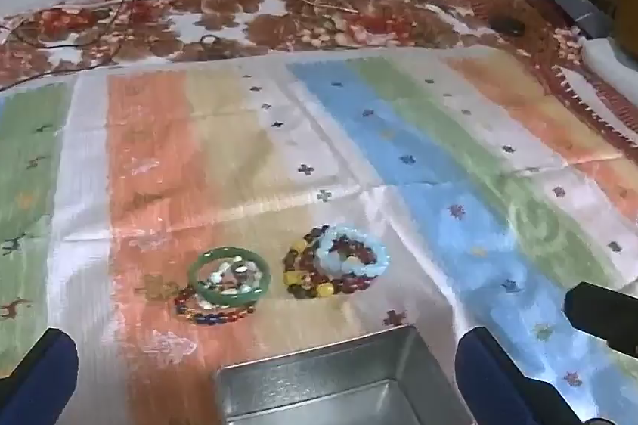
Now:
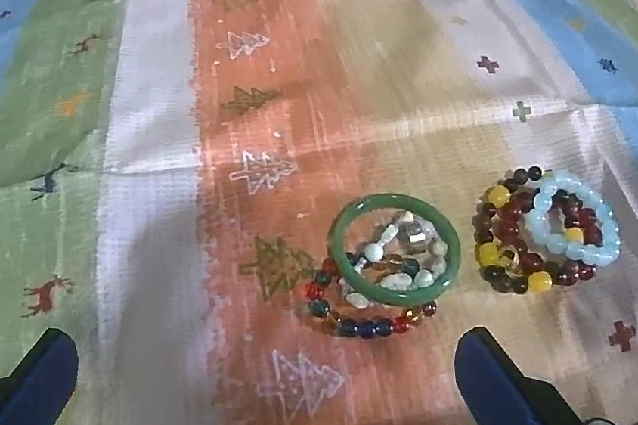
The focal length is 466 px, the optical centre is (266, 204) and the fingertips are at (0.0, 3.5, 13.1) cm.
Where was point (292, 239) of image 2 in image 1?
[166, 275]
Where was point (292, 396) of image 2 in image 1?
[164, 353]
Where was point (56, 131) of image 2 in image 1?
[18, 215]
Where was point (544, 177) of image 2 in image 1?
[330, 230]
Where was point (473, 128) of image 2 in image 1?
[290, 208]
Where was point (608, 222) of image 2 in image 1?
[381, 253]
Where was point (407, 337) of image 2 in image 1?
[236, 323]
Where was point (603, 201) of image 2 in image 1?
[380, 242]
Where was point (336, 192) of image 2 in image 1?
[196, 249]
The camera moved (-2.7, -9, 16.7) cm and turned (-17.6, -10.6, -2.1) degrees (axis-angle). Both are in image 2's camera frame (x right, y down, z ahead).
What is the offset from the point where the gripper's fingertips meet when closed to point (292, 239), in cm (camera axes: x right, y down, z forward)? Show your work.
Match in image 1: (166, 275)
Lens distortion: small
Without the rotation = (166, 275) rotated by (17.6, 10.6, 2.1) degrees = (254, 128)
Shift in y = 128 − 239 = -111 px
Pixels from centre = 128 − 204 = -76 px
Depth = (focal length × move down − pixels from centre × move ahead) / shift = (466 × (-9) − (-76) × 16.7) / (-111) = (-4194 − (-1269.2)) / (-111) = -2924.8 / (-111) = 26.3 cm
Right of the camera = (x − centre x) × depth / focal length = (292 − 266) × 26.3 / 466 = 1.5 cm
Down from the camera = (y − centre y) × depth / focal length = (239 − 204) × 26.3 / 466 = 2.0 cm
From the fingertips = (right, down, depth) − fingertips = (1.5, 2.0, 26.3) − (0.0, 3.5, 13.1) = (1.5, -1.5, 13.2) cm
Between the fingers? no
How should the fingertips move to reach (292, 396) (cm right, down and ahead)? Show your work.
Match in image 1: (164, 353)
Lens distortion: small
Without the rotation = (164, 353) rotated by (17.6, 10.6, 2.1) degrees = (253, 201)
Shift in y = 201 − 396 = -195 px
Pixels from centre = 201 − 204 = -3 px
Depth = (focal length × move down − pixels from centre × move ahead) / shift = (466 × (-9) − (-3) × 16.7) / (-195) = (-4194 − (-50.1)) / (-195) = -4143.9 / (-195) = 21.3 cm
Right of the camera ≈ 1.2 cm
Down from the camera ≈ 9.3 cm
From the fingertips = (right, down, depth) − fingertips = (1.2, 9.3, 21.3) − (0.0, 3.5, 13.1) = (1.2, 5.8, 8.2) cm
Between the fingers? no
